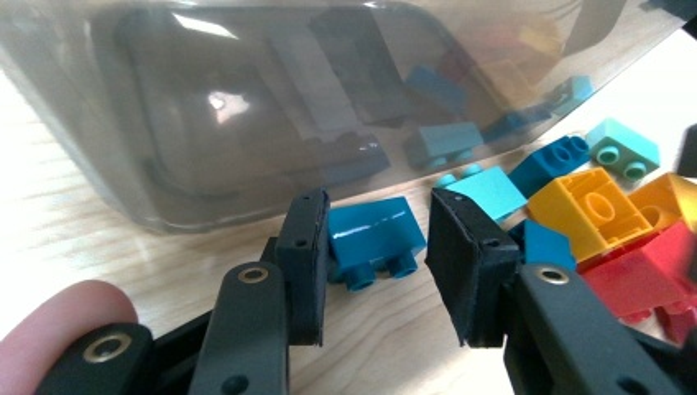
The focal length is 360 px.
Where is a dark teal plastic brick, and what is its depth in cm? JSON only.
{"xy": [373, 242], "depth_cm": 11.6}
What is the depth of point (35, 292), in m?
0.093
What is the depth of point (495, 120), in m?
0.130
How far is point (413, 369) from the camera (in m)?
0.111
